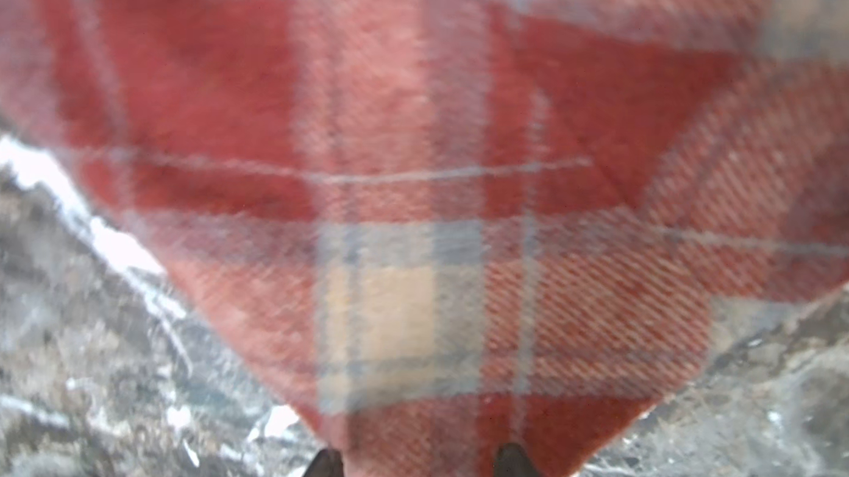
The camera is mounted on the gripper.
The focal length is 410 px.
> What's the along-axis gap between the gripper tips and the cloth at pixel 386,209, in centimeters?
Still 3.4 centimeters.
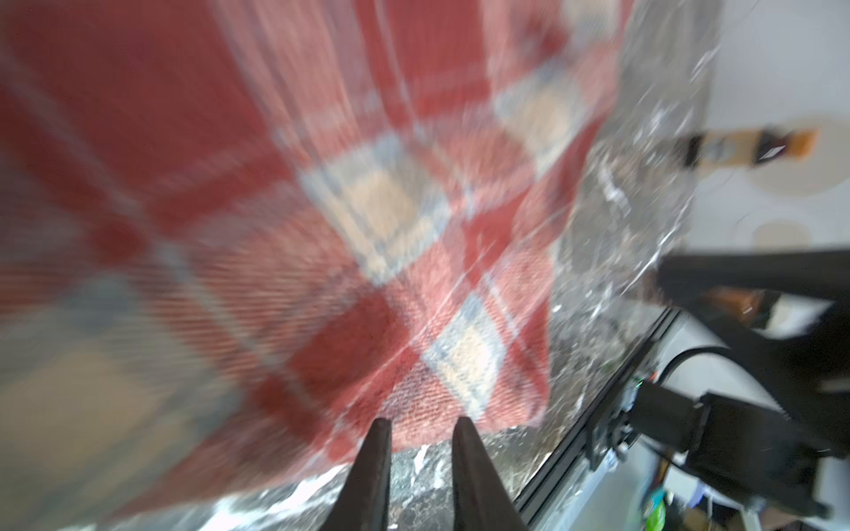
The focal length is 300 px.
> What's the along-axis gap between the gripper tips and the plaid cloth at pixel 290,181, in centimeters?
Still 2.8 centimeters.
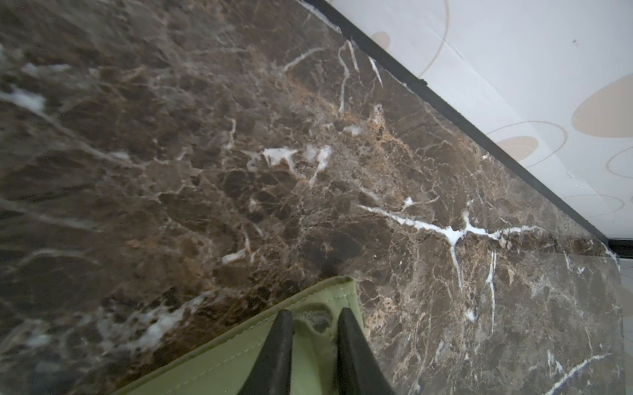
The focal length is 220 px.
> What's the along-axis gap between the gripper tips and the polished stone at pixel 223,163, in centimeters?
Still 4.5 centimeters.
